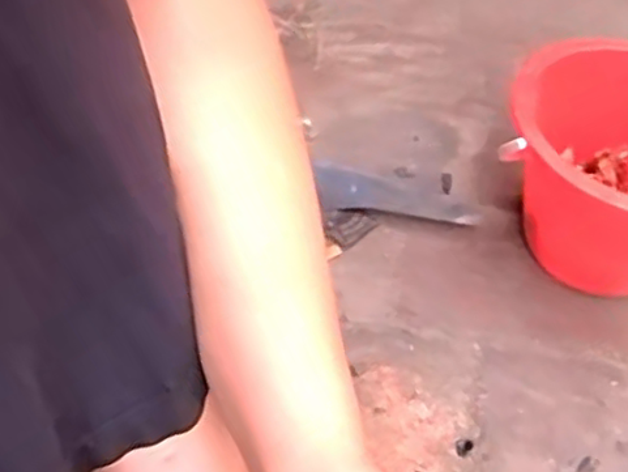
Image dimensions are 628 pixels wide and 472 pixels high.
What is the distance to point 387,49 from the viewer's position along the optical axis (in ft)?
2.56

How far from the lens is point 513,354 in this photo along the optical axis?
0.55 metres

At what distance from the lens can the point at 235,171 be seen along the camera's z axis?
294 mm

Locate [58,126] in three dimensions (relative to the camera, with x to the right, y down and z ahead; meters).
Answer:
(-0.069, -0.030, 0.231)

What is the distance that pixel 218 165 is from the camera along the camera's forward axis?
0.29 metres

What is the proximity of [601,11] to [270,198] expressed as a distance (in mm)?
667

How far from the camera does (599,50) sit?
59.9cm

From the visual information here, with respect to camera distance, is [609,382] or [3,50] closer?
[3,50]

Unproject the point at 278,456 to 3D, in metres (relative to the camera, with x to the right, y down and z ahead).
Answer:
(-0.012, 0.077, 0.284)

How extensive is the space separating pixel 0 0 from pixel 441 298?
16.69 inches

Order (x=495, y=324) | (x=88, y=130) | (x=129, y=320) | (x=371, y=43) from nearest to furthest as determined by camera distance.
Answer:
1. (x=88, y=130)
2. (x=129, y=320)
3. (x=495, y=324)
4. (x=371, y=43)

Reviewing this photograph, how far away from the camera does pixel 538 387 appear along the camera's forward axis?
536 millimetres

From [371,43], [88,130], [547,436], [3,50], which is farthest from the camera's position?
[371,43]

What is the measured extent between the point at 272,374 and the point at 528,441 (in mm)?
286

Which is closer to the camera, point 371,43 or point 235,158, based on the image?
point 235,158

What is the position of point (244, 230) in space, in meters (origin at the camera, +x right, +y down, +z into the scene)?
(-0.024, -0.002, 0.294)

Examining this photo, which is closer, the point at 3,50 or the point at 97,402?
the point at 3,50

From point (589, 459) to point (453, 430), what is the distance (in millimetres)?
90

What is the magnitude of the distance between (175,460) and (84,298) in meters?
0.09

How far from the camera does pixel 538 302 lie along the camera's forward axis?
0.59 metres

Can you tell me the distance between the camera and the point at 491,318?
0.57 meters

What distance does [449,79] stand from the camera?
0.76 metres
